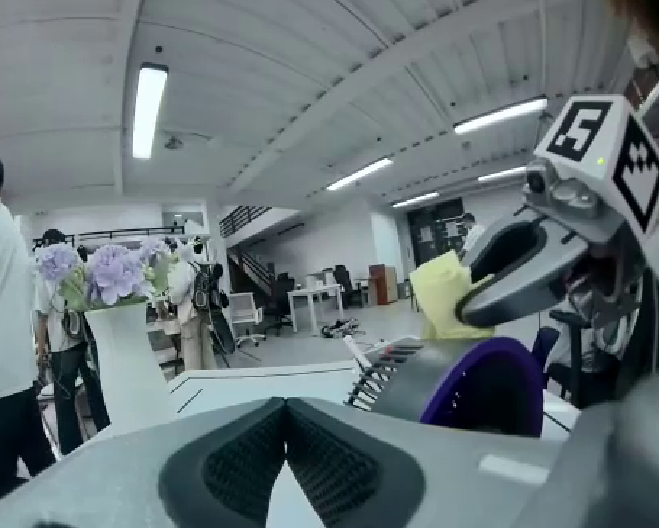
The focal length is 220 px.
Q1. Of the two, the spot at pixel (189, 360) and the spot at pixel (355, 144), which one is farther back?
a) the spot at pixel (189, 360)
b) the spot at pixel (355, 144)
A1. b

Q2. whats closer to the camera the spot at pixel (297, 211) or the spot at pixel (316, 92)
a) the spot at pixel (297, 211)
b) the spot at pixel (316, 92)
A2. b

Q3. The spot at pixel (191, 145) is how far from the spot at pixel (355, 144)?
a) 130 cm
b) 73 cm
c) 41 cm
d) 231 cm
A3. d

Q4. Range to the spot at pixel (191, 145)?
a) 226 cm
b) 161 cm
A4. a

Q5. Which has the larger distance to the camera, the spot at pixel (184, 412) or the spot at pixel (252, 340)?
a) the spot at pixel (184, 412)
b) the spot at pixel (252, 340)
A5. b

Q6. Please compute the straight-line distance between the spot at pixel (184, 412) and the spot at pixel (189, 360).
a) 373 cm
b) 37 cm
c) 173 cm
d) 80 cm
A6. c

